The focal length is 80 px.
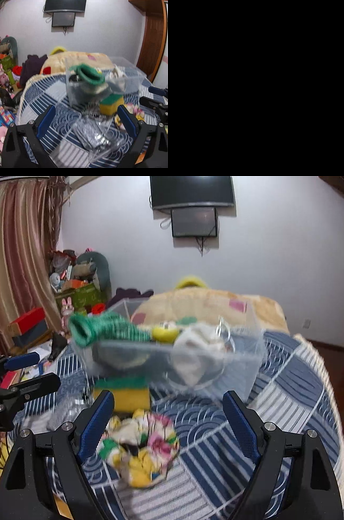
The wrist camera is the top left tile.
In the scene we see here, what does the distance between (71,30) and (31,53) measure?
2.872 ft

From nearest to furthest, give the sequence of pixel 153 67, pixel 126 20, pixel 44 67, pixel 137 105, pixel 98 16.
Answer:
pixel 137 105
pixel 44 67
pixel 98 16
pixel 126 20
pixel 153 67

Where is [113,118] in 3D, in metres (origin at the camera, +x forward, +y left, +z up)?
(0.177, -0.074, -0.087)

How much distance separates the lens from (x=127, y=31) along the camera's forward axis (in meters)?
1.410

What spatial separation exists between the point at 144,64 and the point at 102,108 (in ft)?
7.540

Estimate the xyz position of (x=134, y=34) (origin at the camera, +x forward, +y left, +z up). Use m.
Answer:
(1.491, -1.341, 1.312)

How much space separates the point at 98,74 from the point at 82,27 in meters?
1.499

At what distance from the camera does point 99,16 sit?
113.0 cm

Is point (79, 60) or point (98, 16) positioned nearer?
point (79, 60)

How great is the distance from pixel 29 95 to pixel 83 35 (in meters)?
1.479

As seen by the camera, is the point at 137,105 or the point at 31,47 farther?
the point at 31,47

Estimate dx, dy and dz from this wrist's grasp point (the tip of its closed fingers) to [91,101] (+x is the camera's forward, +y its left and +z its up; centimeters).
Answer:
(8.6, -1.5, -1.4)

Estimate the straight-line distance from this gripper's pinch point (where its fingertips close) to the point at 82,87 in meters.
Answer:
0.048

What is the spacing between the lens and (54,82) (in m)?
0.282

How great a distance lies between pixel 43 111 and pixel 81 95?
4.54 inches

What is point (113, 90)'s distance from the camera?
0.208m

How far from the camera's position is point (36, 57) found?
2.261 ft

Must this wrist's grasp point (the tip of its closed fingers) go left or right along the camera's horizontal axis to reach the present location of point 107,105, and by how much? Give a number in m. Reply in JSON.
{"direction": "right", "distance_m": 0.045}

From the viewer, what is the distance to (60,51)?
1.391 metres

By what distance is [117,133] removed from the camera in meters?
0.145

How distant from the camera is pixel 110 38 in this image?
4.807 feet

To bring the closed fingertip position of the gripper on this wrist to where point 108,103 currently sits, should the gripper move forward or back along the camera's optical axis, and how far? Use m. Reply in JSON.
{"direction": "forward", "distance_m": 0.030}

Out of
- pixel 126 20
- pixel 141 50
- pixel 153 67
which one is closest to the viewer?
pixel 126 20

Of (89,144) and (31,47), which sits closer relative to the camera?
(89,144)

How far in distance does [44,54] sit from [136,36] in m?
2.308

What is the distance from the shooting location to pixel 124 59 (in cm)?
31.4

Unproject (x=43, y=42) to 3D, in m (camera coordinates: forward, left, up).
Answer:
(1.202, 0.758, 0.775)
